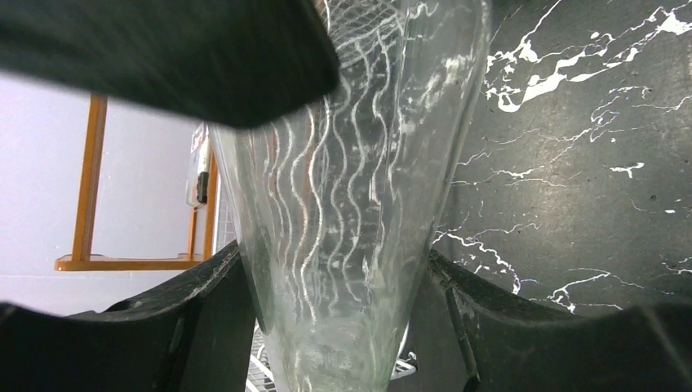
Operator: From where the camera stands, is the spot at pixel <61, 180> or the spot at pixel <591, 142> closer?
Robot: the spot at pixel <591, 142>
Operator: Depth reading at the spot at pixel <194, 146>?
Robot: Its depth is about 530 mm.
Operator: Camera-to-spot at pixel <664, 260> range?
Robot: 188 mm, roughly.
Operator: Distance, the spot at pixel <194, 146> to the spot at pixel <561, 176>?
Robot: Approximately 475 mm.
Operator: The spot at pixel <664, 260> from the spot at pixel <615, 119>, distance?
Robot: I get 86 mm.
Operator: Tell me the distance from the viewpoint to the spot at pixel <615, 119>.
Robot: Maybe 213 mm.
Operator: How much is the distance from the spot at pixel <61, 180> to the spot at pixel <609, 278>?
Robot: Roughly 700 mm in a straight line.
